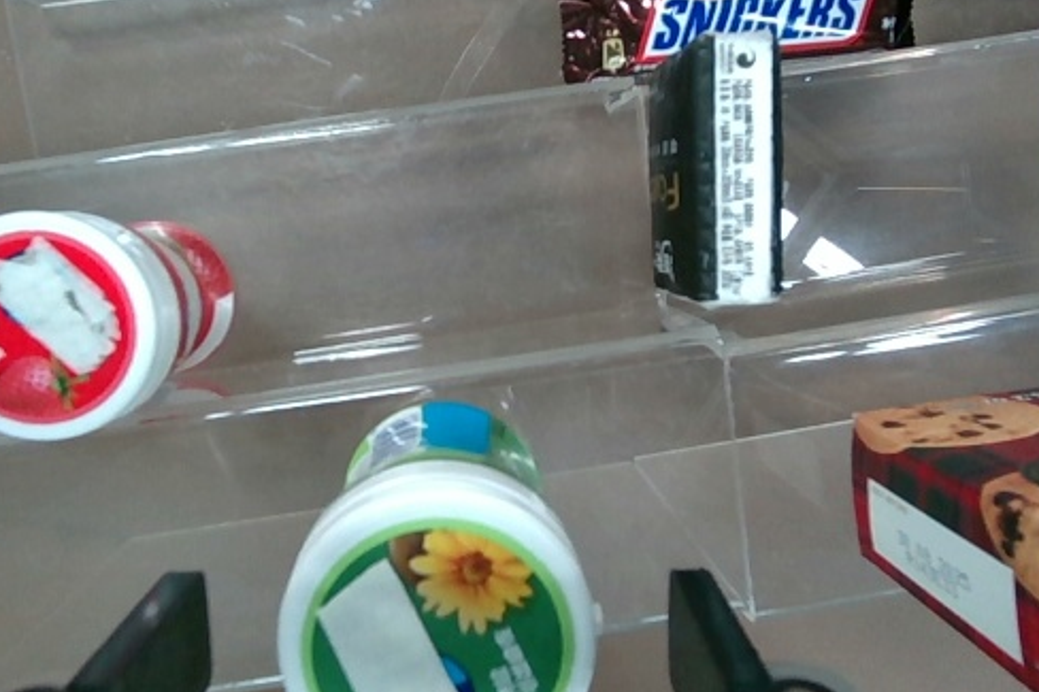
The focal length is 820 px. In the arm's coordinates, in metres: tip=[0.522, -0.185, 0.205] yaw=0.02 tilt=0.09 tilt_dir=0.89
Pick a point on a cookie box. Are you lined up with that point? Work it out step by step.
Cookie box: pixel (1010, 507)
Spot straight below the gripper: (441, 583)
Gap right in the picture ≈ 0.111 m
Gap up in the picture ≈ 0.011 m
Picture right, in the arm's axes = (cos(yaw), sin(yaw)) = (cos(0.02), sin(0.02)) = (1.000, 0.020)
Picture up, in the arm's axes = (-sin(yaw), cos(yaw)) = (-0.020, 1.000)
Move = gap right · picture right + gap up · picture up = 0.111 · (1.000, 0.020) + 0.011 · (-0.020, 1.000) = (0.111, 0.013) m
Goal = tip + move = (0.522, -0.185) + (0.111, 0.013) = (0.633, -0.172) m
Distance to move = √(0.111² + 0.013²) = 0.112 m
Lined up (within 0.02 m)? 0.112 ≥ 0.02, so no
